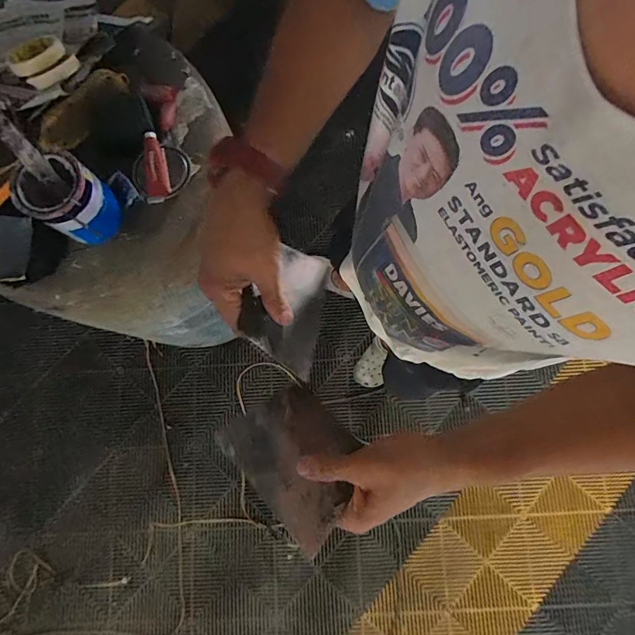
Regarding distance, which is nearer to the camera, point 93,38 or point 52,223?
point 52,223

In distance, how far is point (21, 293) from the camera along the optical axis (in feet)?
2.201

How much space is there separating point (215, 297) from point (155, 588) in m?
1.410

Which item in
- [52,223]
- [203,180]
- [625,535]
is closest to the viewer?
[52,223]

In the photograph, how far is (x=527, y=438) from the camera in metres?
0.342

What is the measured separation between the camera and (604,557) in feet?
4.218

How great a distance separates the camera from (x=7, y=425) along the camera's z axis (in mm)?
1488

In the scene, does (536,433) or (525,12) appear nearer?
(525,12)

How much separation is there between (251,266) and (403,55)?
0.209 meters

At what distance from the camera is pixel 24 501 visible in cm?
138.6

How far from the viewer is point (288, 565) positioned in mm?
1349

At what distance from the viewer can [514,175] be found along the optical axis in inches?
9.24

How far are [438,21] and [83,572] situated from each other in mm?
1749

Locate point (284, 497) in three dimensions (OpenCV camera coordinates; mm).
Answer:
(-30, 164, 362)

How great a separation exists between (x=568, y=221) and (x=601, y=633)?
1.651 m

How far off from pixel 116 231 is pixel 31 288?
6.60 inches

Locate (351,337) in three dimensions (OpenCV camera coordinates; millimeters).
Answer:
(125, 74, 1461)

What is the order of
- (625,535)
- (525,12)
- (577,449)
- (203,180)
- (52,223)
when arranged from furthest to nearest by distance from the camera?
(625,535) → (203,180) → (52,223) → (577,449) → (525,12)

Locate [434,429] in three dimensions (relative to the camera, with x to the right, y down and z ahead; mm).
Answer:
(407, 387, 1381)

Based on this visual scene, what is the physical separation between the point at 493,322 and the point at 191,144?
61.5 centimetres

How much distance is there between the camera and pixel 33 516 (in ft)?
4.528

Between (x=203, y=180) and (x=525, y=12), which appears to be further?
(x=203, y=180)

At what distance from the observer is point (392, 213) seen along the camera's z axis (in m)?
0.370
